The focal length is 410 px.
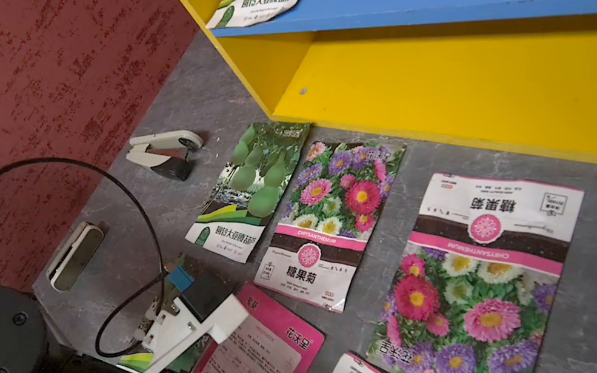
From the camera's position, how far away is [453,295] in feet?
1.075

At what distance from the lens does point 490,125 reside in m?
0.384

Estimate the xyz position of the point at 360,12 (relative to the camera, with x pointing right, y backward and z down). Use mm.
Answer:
(43, -323, -116)

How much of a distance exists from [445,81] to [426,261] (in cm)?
17.7

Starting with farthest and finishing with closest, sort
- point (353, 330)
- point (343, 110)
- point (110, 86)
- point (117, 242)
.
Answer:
point (110, 86) → point (117, 242) → point (343, 110) → point (353, 330)

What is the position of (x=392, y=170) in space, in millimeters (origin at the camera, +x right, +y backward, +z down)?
(91, -417, -12)

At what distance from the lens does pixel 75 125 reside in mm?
727

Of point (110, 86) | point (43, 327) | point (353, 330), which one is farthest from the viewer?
point (110, 86)

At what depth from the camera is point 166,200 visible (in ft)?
1.908

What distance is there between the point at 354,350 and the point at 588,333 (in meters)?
0.162

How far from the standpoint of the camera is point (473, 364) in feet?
0.961

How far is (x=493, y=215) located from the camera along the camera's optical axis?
346 mm

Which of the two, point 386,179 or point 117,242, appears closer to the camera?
point 386,179

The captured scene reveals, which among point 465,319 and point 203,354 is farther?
point 203,354

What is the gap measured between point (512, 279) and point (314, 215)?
19.2 cm

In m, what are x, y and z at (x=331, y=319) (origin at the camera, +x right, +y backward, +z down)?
(0.029, -0.366, 0.115)

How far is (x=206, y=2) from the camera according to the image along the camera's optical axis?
44.4cm

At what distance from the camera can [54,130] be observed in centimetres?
69.9

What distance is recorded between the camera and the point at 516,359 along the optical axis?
0.283m

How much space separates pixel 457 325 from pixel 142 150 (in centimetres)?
51.6

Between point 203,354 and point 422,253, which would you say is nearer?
point 422,253

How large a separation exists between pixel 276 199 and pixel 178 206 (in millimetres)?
169

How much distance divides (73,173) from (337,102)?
527mm
